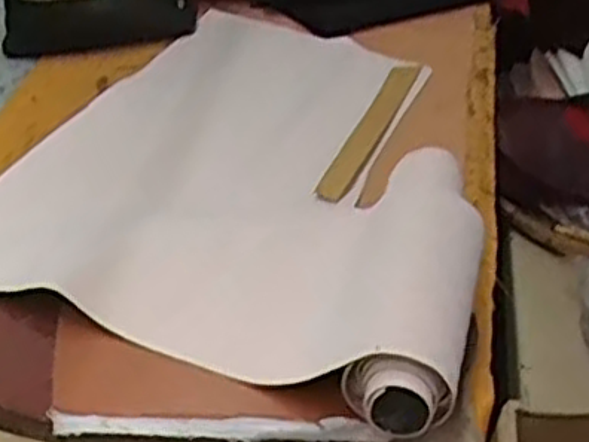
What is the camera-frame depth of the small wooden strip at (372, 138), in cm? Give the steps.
Edge pixels: (413, 64), (324, 201)
Actual span parallel to the image plane ≈ 14.2 cm
Span in the image = sqrt((413 - 324)^2 + (201 - 64)^2) = 163 px
Focal length ≈ 940 px
Distance from the camera = focal length * actual span / span in the image = 940 * 14.2 / 163 = 81.9 cm
